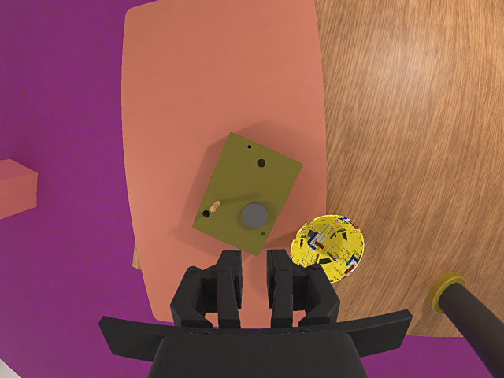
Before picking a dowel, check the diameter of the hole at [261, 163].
~1.1 cm
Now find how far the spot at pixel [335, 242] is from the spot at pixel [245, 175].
~17.4 cm
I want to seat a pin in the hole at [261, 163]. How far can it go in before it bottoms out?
~1.3 cm
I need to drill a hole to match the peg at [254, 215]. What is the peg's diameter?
~3.4 cm
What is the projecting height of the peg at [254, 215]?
~0.7 cm
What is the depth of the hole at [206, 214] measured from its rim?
~1.8 cm
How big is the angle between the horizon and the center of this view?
~79 deg
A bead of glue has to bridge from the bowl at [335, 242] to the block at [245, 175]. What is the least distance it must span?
~3.4 cm
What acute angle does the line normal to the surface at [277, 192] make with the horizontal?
~90 deg
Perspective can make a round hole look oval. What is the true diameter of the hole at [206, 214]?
~1.1 cm
